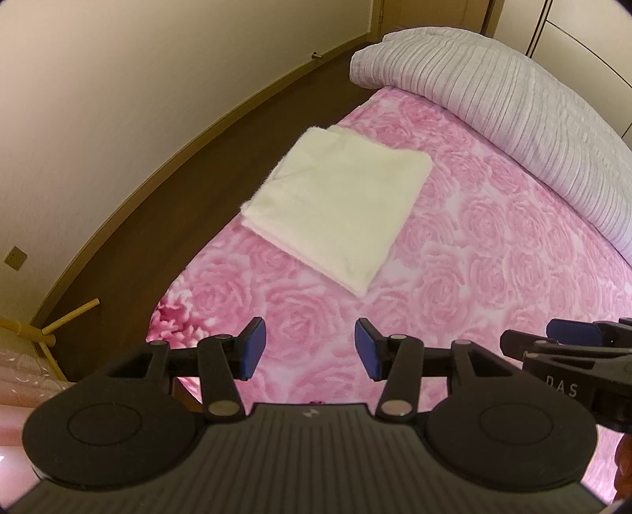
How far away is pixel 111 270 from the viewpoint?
1176mm

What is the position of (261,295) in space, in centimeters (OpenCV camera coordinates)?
(-7.6, 6.4, 46.8)

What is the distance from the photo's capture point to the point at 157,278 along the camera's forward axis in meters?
1.17

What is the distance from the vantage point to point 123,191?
118.3 cm

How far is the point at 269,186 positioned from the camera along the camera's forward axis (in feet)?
1.66

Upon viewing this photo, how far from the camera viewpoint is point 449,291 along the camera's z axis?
1.499 feet

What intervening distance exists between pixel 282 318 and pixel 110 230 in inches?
49.12

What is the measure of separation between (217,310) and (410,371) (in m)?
0.42

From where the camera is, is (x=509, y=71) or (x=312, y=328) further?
(x=509, y=71)

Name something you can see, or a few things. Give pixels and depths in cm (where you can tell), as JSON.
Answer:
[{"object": "grey duvet", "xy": [514, 107], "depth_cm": 52.7}, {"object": "wooden stand", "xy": [47, 330]}, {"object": "cloth", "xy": [336, 210], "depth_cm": 50.4}, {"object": "bedspread", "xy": [494, 253], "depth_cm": 49.3}]

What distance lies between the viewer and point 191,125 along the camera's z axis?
4.300 feet

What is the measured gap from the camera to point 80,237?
107.8 cm

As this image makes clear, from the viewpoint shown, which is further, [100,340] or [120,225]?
[120,225]

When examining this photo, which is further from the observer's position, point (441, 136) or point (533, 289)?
point (441, 136)

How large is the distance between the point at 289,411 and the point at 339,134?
0.60 metres

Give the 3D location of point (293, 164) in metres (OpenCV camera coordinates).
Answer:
(-0.028, -0.173, 0.532)

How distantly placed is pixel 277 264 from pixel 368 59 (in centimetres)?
66.7

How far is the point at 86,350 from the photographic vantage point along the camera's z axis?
1.01 metres
